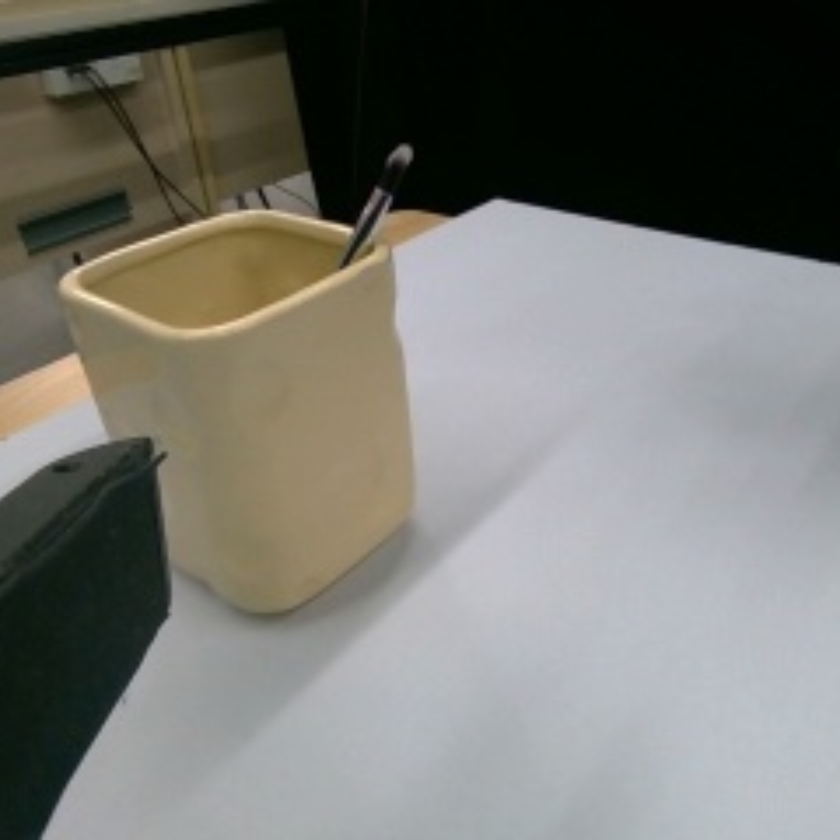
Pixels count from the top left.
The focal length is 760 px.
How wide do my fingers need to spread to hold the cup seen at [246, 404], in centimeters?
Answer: That'd be about 9.5 cm.
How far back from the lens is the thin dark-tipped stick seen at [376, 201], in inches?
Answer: About 9.0 in from the camera.
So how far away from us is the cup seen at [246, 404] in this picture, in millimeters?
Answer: Its depth is about 204 mm.
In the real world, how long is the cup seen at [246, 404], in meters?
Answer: I'd put the cup seen at [246, 404] at 0.138 m.
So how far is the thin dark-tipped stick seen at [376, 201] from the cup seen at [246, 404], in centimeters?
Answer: approx 7.3 cm
